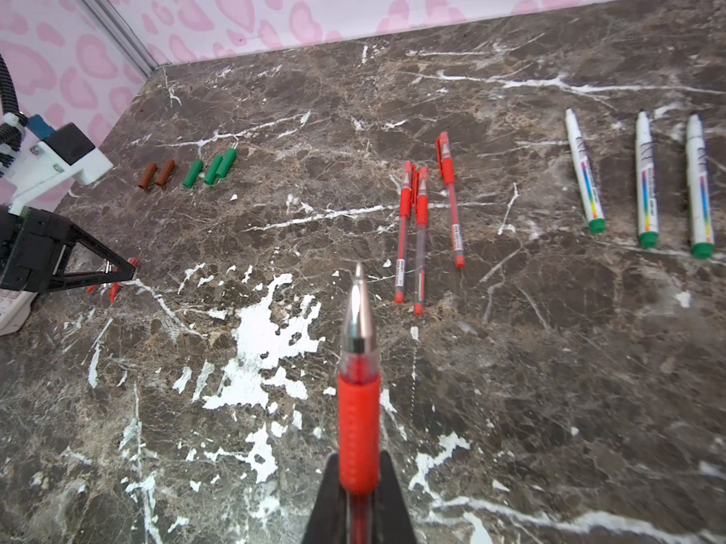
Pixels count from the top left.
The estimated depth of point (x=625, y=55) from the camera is 322 mm.
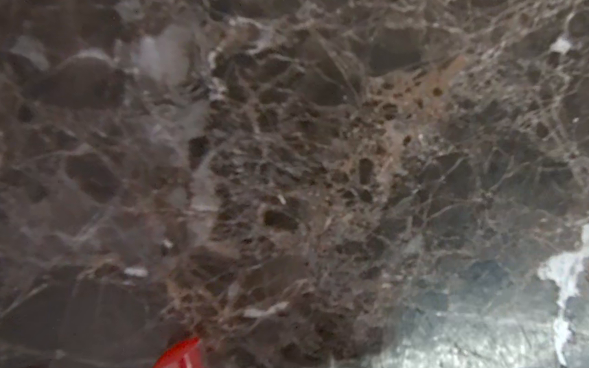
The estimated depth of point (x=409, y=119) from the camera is 106 mm.
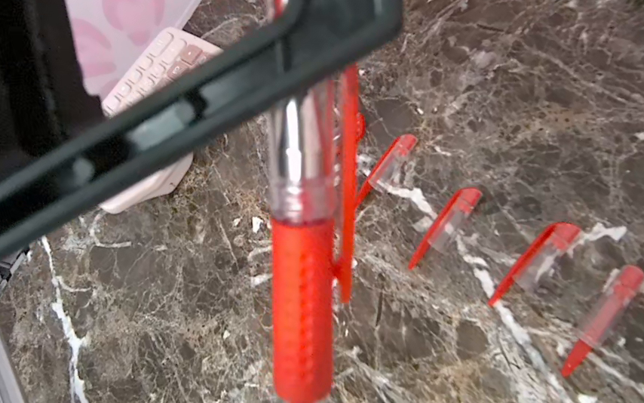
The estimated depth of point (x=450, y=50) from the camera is 308 mm.
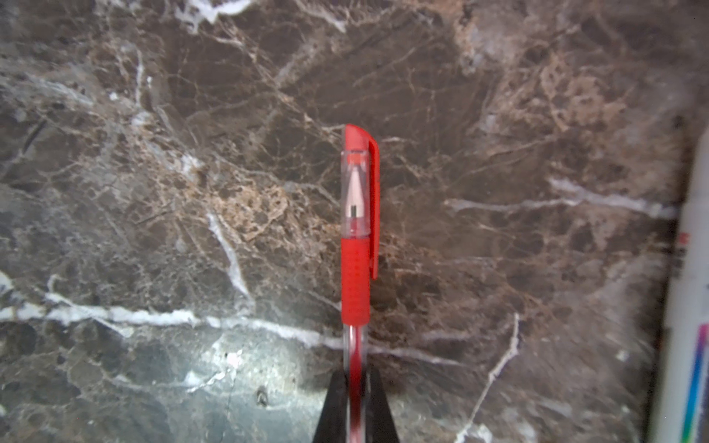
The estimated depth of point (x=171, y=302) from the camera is 102 mm.
